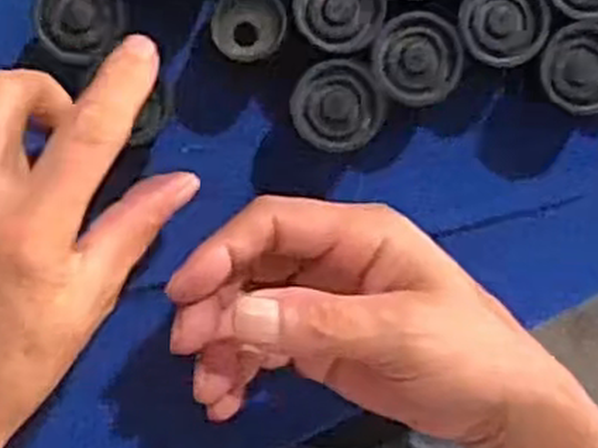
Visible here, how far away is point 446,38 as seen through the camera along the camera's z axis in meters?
0.353

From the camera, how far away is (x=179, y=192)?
13.45 inches

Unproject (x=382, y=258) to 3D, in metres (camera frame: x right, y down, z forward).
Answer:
(0.030, 0.013, 0.324)

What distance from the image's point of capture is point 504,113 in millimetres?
381

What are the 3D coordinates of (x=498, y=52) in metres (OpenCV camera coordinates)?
(0.078, -0.067, 0.354)

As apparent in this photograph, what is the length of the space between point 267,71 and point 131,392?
0.150m

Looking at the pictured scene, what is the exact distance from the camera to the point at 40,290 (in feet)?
0.948

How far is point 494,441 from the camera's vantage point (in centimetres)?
35.5

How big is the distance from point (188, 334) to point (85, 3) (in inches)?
5.22

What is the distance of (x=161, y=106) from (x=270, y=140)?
0.156 ft

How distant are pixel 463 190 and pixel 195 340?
0.138m

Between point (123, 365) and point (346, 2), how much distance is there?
179mm

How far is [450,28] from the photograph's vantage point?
1.158 ft

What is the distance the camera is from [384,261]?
0.324 m

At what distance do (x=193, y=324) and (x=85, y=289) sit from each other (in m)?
0.043

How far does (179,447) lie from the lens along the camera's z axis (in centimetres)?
38.7

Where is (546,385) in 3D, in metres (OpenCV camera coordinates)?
(0.097, 0.064, 0.351)

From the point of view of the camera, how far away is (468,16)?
35.4 cm
